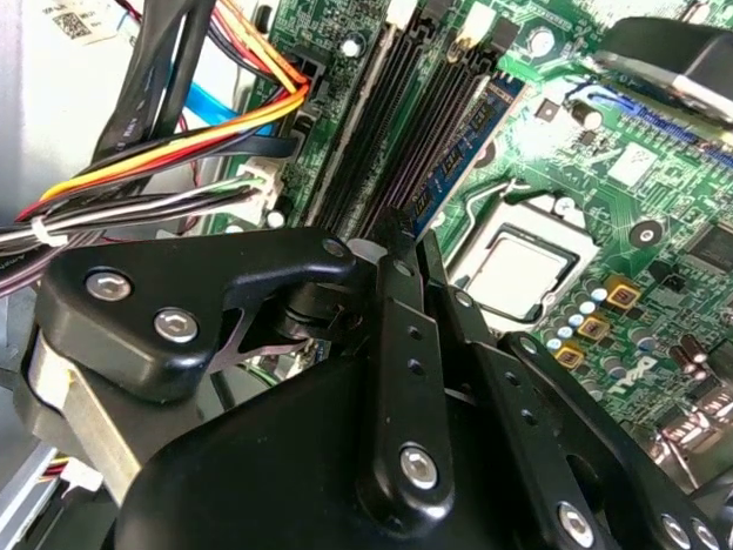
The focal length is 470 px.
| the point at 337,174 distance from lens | 16.5 cm |
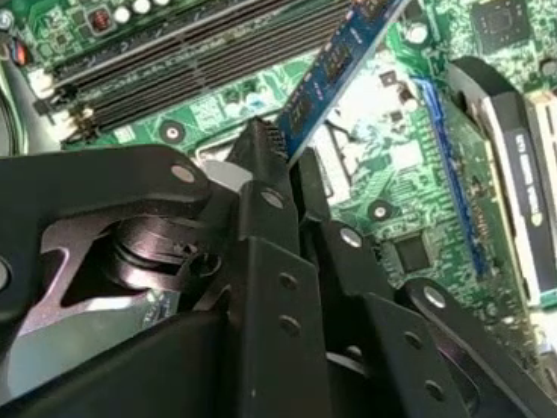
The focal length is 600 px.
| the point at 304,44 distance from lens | 25.2 cm |
